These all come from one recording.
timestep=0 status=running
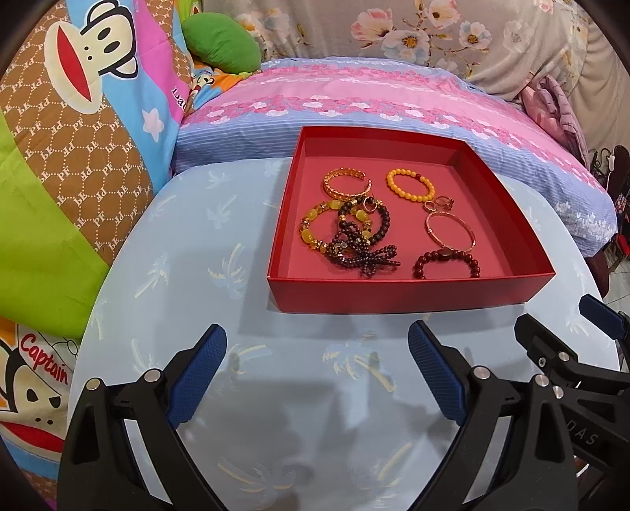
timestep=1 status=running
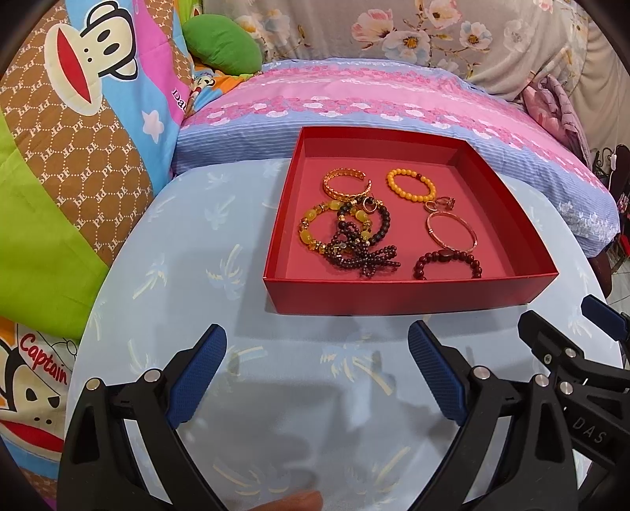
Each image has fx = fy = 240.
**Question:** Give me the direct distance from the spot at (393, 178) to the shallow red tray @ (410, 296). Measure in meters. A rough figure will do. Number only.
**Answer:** 0.19

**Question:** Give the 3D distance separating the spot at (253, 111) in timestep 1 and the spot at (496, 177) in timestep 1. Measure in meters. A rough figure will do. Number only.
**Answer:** 0.41

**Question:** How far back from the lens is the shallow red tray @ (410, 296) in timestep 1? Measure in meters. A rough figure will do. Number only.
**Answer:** 0.15

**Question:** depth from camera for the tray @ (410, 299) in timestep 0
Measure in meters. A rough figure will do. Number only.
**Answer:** 0.16

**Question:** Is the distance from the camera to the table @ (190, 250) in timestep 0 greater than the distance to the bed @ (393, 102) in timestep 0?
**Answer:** No.

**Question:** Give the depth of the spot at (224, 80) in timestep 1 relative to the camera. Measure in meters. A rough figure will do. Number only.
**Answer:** 0.53

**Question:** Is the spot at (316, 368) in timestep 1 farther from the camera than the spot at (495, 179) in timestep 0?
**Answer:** No.

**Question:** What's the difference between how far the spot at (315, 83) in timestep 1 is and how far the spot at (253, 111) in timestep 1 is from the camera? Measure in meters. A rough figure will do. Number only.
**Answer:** 0.14

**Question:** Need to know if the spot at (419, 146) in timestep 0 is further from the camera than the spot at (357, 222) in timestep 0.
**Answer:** Yes.

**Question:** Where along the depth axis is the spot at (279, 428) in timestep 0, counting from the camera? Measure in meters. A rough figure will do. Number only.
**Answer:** 0.13

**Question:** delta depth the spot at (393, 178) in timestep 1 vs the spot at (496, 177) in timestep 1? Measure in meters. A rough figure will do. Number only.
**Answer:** 0.07

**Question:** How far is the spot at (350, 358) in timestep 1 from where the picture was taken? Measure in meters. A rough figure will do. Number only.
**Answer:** 0.16

